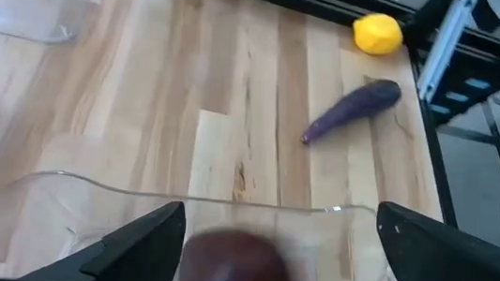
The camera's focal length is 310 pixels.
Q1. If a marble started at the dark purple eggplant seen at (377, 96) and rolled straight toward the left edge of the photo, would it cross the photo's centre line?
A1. yes

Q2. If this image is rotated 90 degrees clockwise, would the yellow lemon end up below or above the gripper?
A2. below

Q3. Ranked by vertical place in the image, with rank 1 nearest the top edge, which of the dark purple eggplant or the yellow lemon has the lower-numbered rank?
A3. the yellow lemon

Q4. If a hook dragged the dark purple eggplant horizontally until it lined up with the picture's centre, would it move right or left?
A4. left

